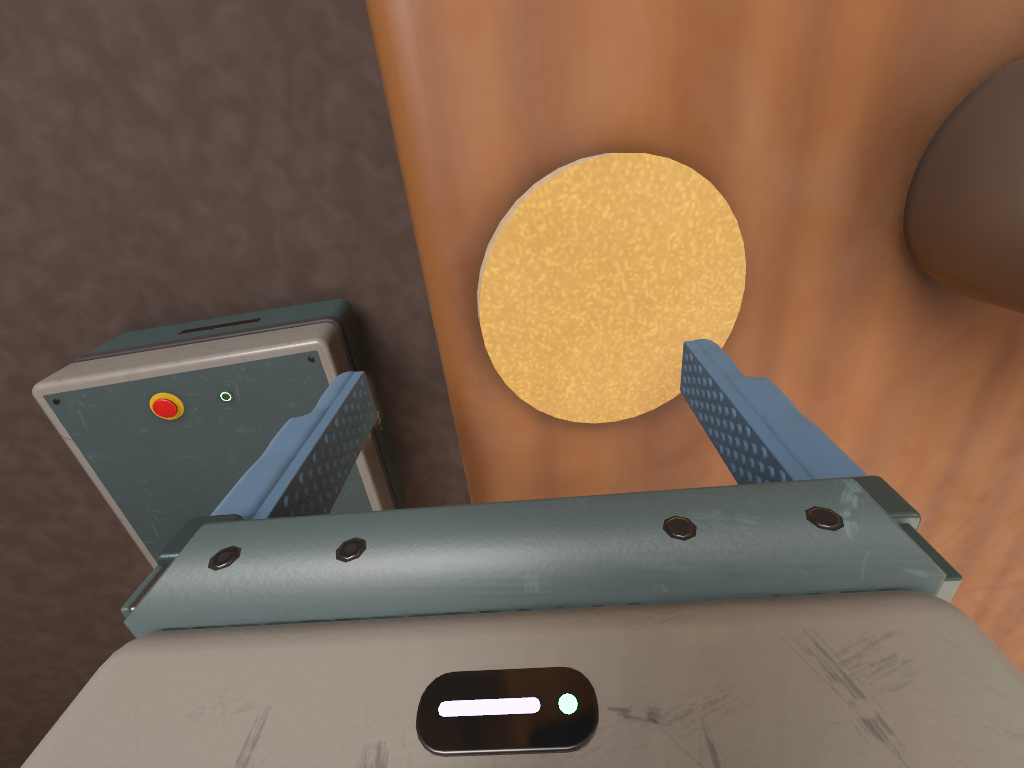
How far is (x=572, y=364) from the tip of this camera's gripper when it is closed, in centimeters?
4.0

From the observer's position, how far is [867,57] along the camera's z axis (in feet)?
0.558

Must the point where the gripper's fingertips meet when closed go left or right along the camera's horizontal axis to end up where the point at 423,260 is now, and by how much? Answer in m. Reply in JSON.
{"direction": "left", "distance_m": 0.040}

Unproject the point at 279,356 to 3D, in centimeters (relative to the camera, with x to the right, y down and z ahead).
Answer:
(-36.2, -4.3, 71.3)

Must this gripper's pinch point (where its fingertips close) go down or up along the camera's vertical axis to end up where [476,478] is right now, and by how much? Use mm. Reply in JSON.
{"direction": "down", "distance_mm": 50}

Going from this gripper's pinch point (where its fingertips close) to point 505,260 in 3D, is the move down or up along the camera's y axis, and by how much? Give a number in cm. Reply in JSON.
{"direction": "up", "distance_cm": 4.5}

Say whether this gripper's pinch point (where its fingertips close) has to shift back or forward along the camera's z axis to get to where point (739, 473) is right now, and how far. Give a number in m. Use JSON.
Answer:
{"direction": "back", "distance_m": 0.047}

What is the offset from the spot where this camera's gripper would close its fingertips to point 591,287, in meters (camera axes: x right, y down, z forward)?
(0.028, -0.037, 0.018)

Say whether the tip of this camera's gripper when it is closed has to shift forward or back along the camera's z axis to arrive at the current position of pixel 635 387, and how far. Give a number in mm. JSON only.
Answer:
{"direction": "forward", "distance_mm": 42}

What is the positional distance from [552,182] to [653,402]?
107 millimetres

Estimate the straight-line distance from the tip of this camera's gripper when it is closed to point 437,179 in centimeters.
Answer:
8.0

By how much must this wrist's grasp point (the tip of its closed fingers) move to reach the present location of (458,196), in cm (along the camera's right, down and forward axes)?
(-2.4, -6.9, 0.7)

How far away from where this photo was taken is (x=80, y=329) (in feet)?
2.932

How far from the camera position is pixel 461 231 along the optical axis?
17.7 centimetres

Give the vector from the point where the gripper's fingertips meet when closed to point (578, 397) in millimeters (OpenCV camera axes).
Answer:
(26, 7, 40)

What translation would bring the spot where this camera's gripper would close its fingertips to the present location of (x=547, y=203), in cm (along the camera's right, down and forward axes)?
(0.9, -6.4, 0.1)

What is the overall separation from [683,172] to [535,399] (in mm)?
105

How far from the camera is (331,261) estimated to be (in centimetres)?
90.6

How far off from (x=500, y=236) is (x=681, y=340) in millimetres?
91

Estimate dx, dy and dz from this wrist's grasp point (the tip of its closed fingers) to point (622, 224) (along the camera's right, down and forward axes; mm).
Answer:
(38, -59, 9)
